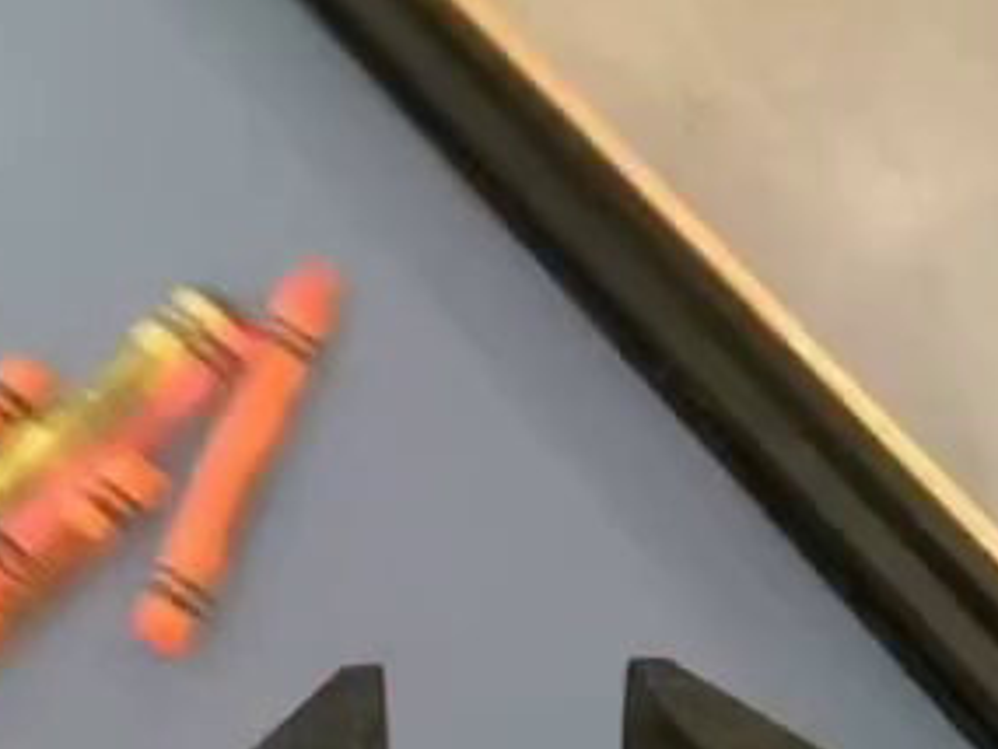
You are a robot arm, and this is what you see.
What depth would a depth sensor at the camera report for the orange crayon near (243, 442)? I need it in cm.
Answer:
24.0 centimeters.
